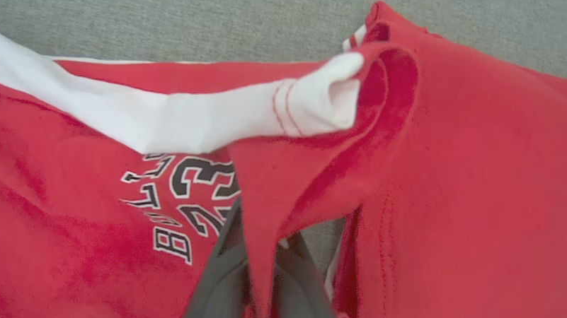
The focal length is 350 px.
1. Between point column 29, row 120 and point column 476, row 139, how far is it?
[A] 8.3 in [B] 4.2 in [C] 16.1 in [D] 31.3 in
A
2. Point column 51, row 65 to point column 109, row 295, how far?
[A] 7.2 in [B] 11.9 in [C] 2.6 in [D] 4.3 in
D
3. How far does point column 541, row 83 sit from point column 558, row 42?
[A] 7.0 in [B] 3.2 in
B
